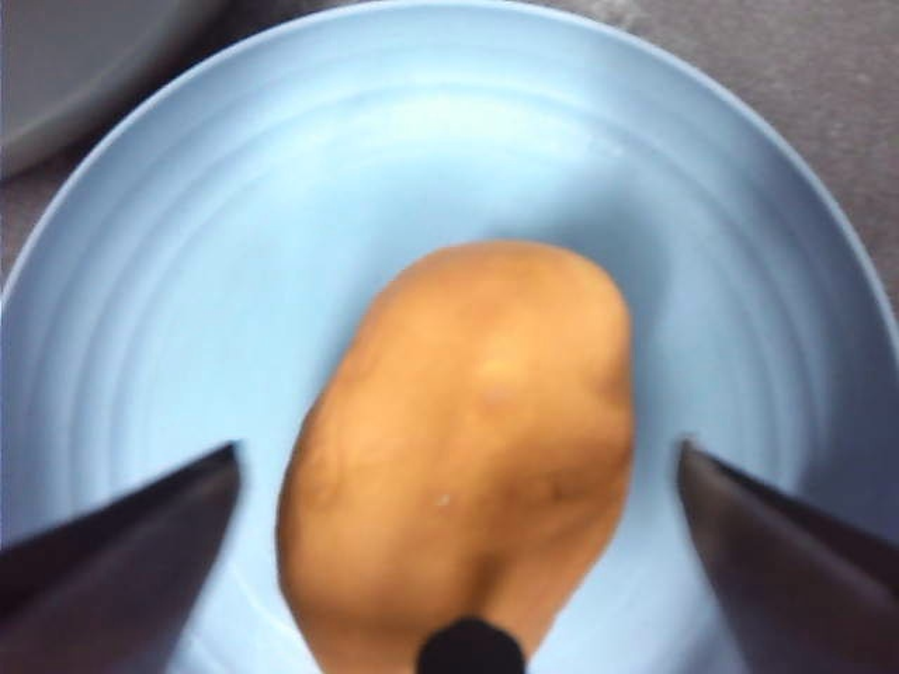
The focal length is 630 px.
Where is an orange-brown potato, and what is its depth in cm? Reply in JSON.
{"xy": [460, 469], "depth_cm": 9.8}
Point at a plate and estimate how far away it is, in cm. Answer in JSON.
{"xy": [194, 281], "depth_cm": 16.0}
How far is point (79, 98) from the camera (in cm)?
13.6
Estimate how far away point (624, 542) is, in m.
0.15
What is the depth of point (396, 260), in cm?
16.0
